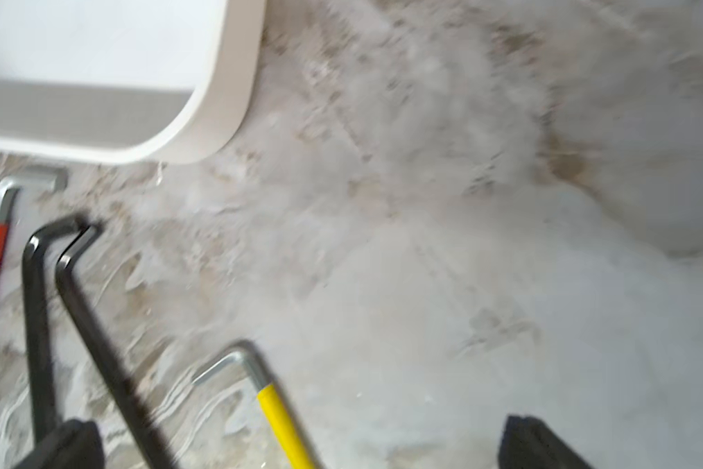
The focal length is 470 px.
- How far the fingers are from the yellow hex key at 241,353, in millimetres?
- 157mm, roughly.
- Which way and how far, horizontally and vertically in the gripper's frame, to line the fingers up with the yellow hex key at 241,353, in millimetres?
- It's 34mm left and 99mm down.
